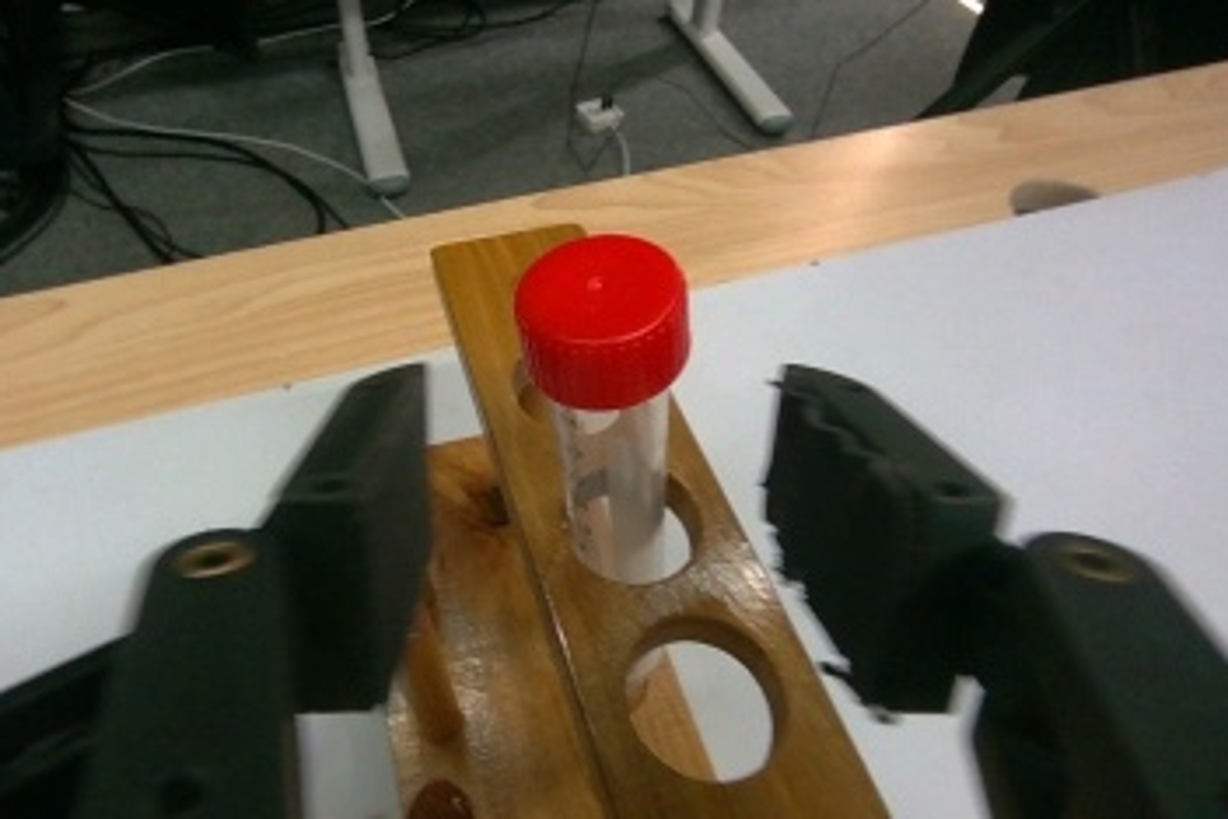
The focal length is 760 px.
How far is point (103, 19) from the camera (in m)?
1.687
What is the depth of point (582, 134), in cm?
143.5
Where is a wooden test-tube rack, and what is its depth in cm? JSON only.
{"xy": [523, 740], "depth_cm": 16.8}
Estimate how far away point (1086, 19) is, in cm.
119.4
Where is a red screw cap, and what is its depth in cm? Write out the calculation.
Pixel: (600, 292)
Opposite edges: (519, 322), (687, 322)
Size in the image = 687 − 519 = 168 px
Physical size ≈ 1.9 cm
Distance = focal length × physical size ÷ size in the image = 760 × 1.9 ÷ 168 = 8.6 cm
